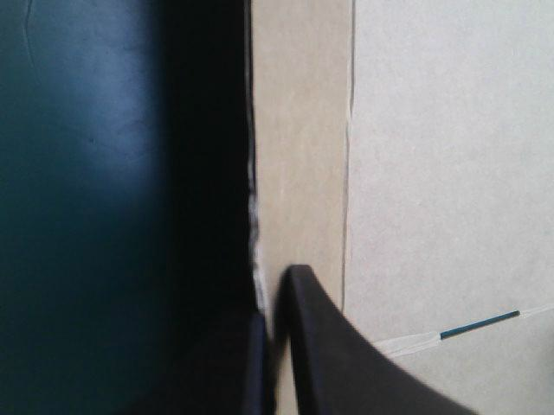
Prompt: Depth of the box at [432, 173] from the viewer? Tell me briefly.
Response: The depth is 20 cm.

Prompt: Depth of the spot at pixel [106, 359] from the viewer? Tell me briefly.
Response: The depth is 15 cm.

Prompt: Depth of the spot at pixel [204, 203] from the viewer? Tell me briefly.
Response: The depth is 15 cm.

